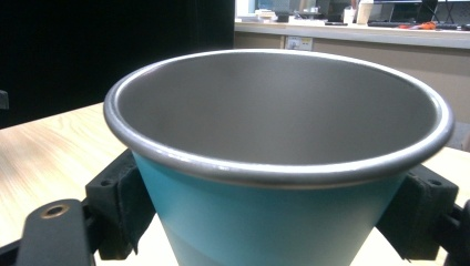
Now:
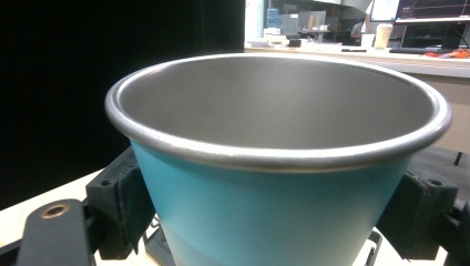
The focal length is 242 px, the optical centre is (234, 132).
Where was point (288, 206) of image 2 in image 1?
on the gripper
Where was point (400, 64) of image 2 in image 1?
[376, 35]
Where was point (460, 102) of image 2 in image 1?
[425, 69]
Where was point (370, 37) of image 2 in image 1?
[352, 12]
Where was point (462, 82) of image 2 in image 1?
[427, 51]
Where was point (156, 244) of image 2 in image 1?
hidden
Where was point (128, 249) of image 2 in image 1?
on the gripper
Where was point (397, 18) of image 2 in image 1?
out of view
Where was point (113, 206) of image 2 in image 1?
on the gripper
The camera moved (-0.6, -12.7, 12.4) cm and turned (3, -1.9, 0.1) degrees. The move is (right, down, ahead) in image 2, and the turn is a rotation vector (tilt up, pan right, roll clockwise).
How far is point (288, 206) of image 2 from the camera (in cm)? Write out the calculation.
In image 1: it moves with the camera, so can't triangulate
Depth by eye ~ 4.6 cm
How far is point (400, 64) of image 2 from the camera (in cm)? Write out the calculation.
In image 1: (376, 35)
Lens distortion: small
Corrected for the turn = (376, 35) rotated by (-3, 1.9, -0.1) degrees = (384, 47)
Shift in y = 47 - 64 = -17 px
Pixels from centre = 47 - 132 = -85 px
Depth = (focal length * move down - pixels from centre * move ahead) / shift = (242 * (-12.7) - (-85) * 12.4) / (-17) = (-3073.4 - (-1054)) / (-17) = -2019.4 / (-17) = 118.8 cm
